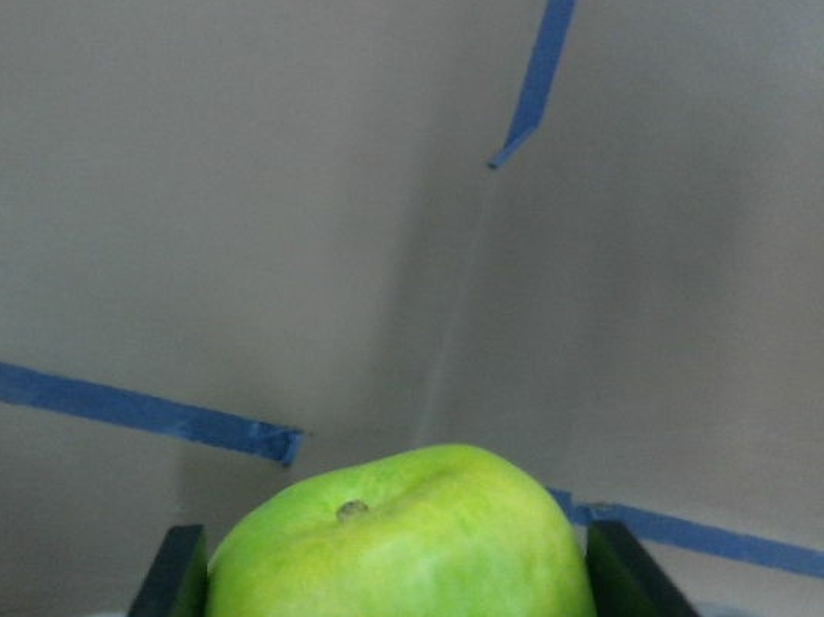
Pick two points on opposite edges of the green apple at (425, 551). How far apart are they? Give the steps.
Actual size ~ 7.2 cm
Opposite edges: (217, 551), (579, 551)
Apparent size = 579 - 217 = 362 px
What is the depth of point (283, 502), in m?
0.149
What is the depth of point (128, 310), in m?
0.197
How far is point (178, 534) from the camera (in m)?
0.143
